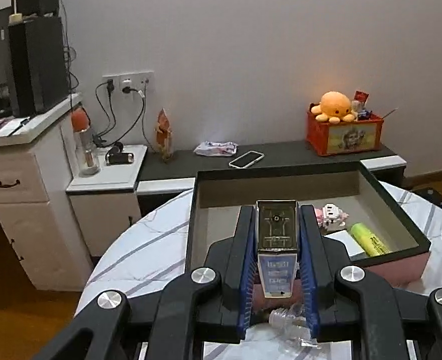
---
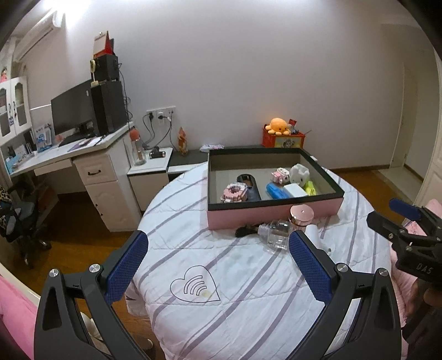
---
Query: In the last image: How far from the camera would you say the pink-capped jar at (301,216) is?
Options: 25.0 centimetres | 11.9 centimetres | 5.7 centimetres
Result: 25.0 centimetres
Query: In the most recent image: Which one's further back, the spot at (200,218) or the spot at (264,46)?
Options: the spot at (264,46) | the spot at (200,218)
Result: the spot at (264,46)
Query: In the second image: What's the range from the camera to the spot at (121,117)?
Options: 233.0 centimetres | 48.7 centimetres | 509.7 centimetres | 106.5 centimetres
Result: 106.5 centimetres
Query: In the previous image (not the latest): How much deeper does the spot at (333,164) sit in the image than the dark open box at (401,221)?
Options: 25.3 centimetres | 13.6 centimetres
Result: 13.6 centimetres
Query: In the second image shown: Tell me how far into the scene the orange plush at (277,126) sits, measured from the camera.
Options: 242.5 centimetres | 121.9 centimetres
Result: 121.9 centimetres
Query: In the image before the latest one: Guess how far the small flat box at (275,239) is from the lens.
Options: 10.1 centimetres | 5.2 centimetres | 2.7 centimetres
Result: 10.1 centimetres
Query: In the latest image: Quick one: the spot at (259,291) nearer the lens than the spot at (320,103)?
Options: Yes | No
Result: Yes
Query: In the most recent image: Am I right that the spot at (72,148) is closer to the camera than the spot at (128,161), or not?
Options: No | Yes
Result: Yes
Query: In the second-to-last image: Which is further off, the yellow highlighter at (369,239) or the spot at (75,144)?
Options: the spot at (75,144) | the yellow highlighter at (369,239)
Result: the spot at (75,144)
